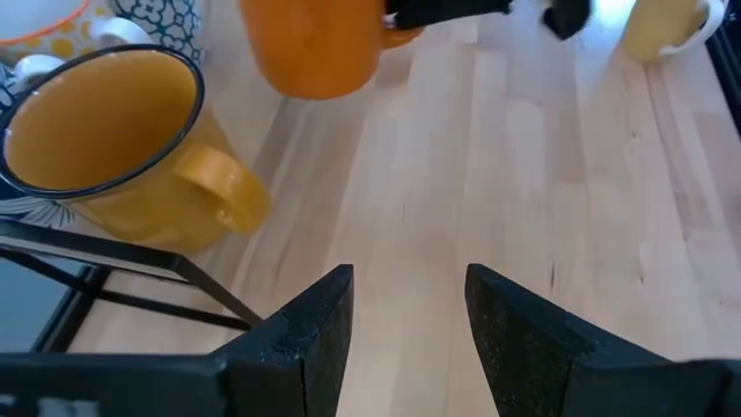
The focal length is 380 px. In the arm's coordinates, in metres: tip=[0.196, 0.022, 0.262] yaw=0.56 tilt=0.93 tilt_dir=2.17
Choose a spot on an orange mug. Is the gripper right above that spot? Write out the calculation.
Orange mug: pixel (310, 48)
Where the gripper would land: (399, 399)
Offset right in the picture ≈ -0.055 m
Offset up in the picture ≈ 0.185 m
Picture right, in the arm's axes = (cos(yaw), sin(yaw)) = (cos(0.56), sin(0.56)) = (0.847, 0.531)
Picture up, in the arm's axes = (-sin(yaw), cos(yaw)) = (-0.531, 0.847)
Move = offset right × picture right + offset up × picture up = -0.055 × (0.847, 0.531) + 0.185 × (-0.531, 0.847) = (-0.145, 0.127) m
New position = tip + move = (0.196, 0.022) + (-0.145, 0.127) = (0.051, 0.149) m
Length of the move = √((-0.145)² + 0.127²) = 0.193 m
Lined up (within 0.02 m)? 0.193 ≥ 0.02, so no
